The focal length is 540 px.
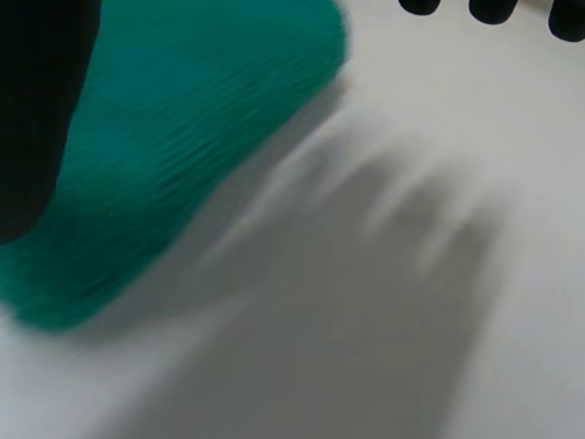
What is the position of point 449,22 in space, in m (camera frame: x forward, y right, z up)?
(0.435, 0.131, 0.165)

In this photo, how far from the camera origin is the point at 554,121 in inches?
12.85

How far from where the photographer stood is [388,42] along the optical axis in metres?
0.36

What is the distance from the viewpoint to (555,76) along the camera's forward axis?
40.2 centimetres

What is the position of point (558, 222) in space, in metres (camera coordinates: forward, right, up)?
(0.237, 0.121, -0.001)

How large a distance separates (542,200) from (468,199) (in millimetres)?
43

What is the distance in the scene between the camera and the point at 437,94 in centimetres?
31.0

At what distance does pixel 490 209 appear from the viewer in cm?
23.0

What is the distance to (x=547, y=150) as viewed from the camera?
29.0 cm

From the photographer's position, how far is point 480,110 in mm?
309

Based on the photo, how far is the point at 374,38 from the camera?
1.181ft

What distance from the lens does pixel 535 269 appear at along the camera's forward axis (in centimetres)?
20.7

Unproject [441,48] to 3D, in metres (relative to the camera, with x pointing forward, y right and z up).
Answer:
(0.379, 0.108, 0.124)
